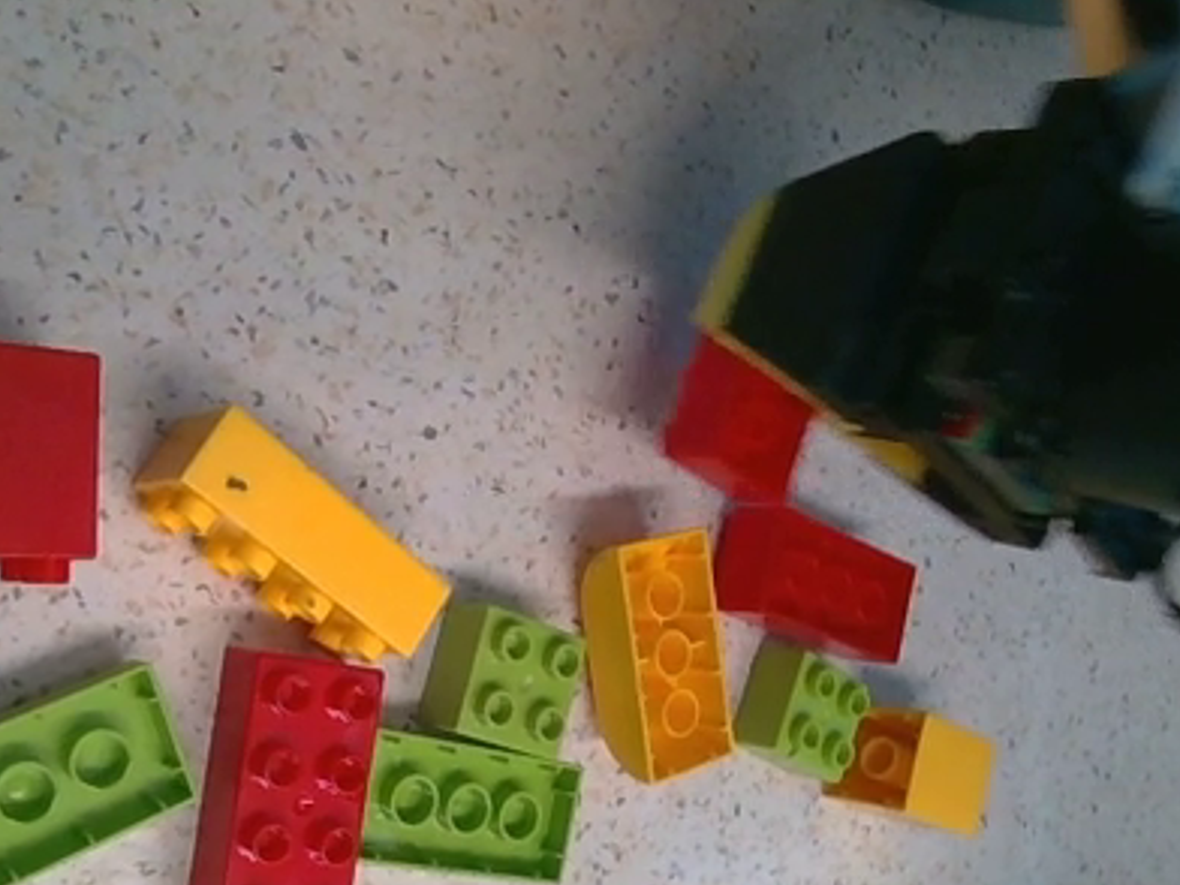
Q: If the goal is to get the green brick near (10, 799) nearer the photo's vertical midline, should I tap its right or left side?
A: Left
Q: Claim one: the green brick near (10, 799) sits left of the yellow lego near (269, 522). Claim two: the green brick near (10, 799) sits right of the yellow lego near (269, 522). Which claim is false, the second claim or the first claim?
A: The second claim
